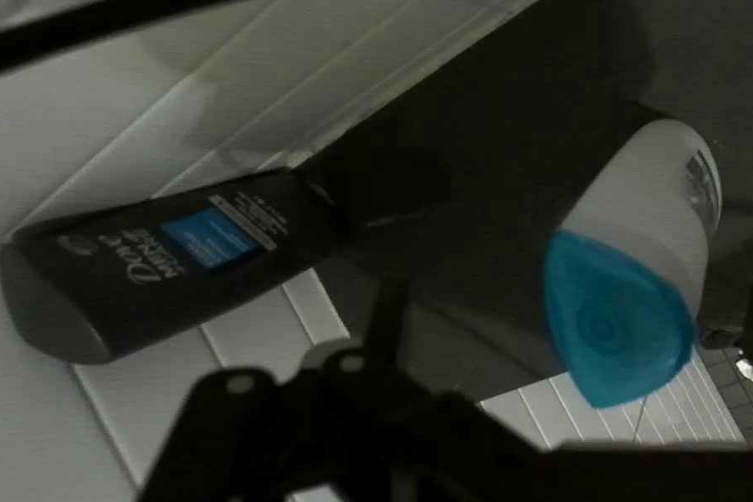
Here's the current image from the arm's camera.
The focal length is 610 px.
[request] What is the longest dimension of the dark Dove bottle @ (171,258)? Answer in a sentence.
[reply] That's around 7.7 inches.
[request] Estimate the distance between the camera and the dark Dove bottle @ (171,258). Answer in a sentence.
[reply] Its depth is about 12.8 inches.
